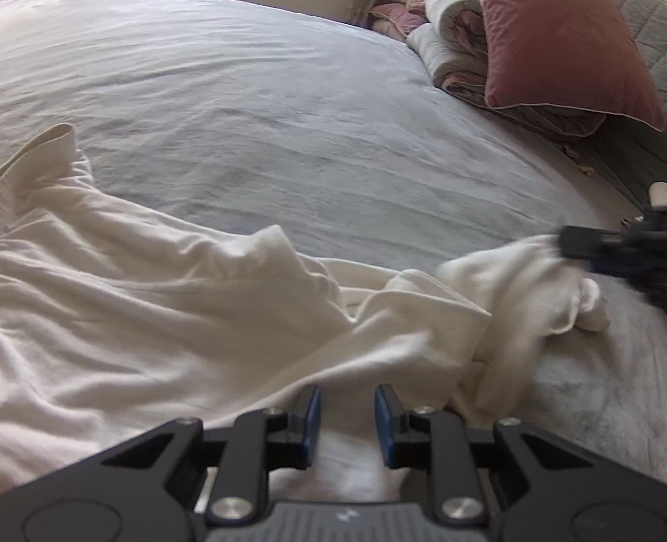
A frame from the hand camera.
**Question:** Which is farther from the spot the photo was taken from, point (392, 132) or the crumpled white cotton garment near (140, 318)?
**Answer:** Point (392, 132)

**Question:** how much further is the dusty pink velvet cushion near (556, 30) than the pale grey bed sheet near (244, 86) from the cam
[cm]
**Answer:** Roughly 13.6 centimeters

**Question:** I'd like to know the distance between the crumpled white cotton garment near (140, 318) and the dusty pink velvet cushion near (556, 30). [cm]
**Answer:** Roughly 85.2 centimeters

**Question:** How much farther than point (419, 180) is point (433, 9) from the camera in cm?
**Answer:** Roughly 47.1 centimeters

